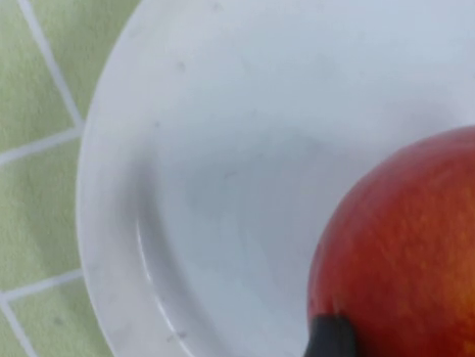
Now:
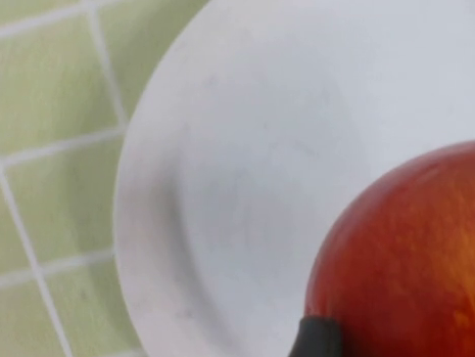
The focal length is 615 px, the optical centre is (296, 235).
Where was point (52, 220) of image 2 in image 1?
[10, 241]
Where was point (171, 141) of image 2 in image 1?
[136, 144]
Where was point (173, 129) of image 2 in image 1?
[137, 129]
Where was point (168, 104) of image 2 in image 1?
[128, 101]
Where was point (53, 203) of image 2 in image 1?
[8, 221]
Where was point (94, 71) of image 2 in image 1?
[35, 63]
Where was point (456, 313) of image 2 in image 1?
moved
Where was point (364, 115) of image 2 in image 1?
[365, 94]
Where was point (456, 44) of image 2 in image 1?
[473, 0]
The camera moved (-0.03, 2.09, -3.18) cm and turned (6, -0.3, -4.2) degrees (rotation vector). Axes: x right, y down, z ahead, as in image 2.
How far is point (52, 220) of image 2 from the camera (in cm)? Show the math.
Same point in image 1: (10, 241)
Lens distortion: small
Without the rotation = (10, 241) rotated by (-6, 0.3, 4.2) degrees = (11, 285)
Parallax in y = 285 - 220 = 65 px
Pixels from centre = 285 - 235 = 50 px
Depth = (focal length * move down - pixels from centre * move ahead) / parallax = (615 * 2.09 - 50 * (-3.18)) / 65 = (1285.35 - (-159)) / 65 = 1444.35 / 65 = 22.2 cm
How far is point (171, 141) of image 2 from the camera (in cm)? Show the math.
Same point in image 1: (136, 144)
Lens distortion: small
Without the rotation = (136, 144) rotated by (-6, 0.3, 4.2) degrees = (146, 198)
Parallax in y = 198 - 141 = 57 px
Pixels from centre = 198 - 235 = -37 px
Depth = (focal length * move down - pixels from centre * move ahead) / parallax = (615 * 2.09 - (-37) * (-3.18)) / 57 = (1285.35 - 117.66) / 57 = 1167.69 / 57 = 20.5 cm
